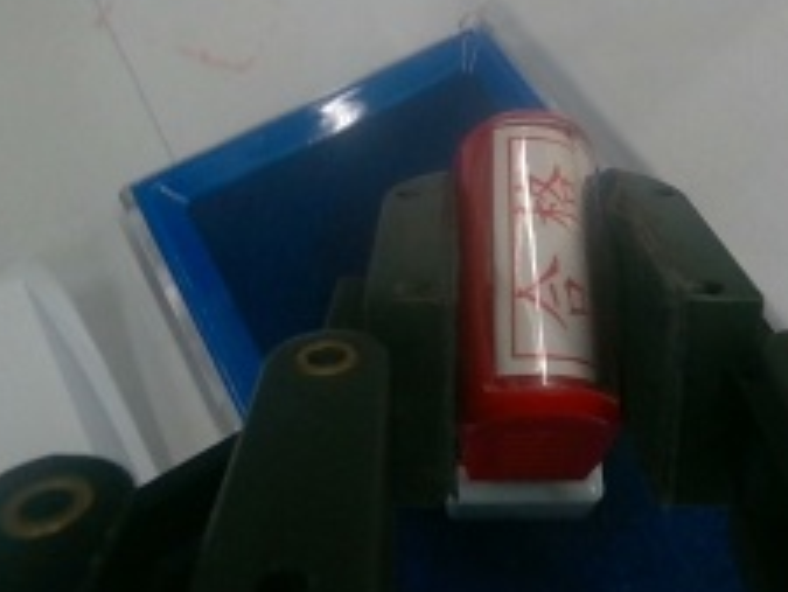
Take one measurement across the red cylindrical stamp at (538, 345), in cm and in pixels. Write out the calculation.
Physical span ≈ 4.6 cm
Edges: (535, 113), (540, 477)
Span in the image = √((540 - 535)² + (477 - 113)²) = 364 px
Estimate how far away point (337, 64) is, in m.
0.187
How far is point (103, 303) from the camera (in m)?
0.155
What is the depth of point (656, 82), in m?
0.188
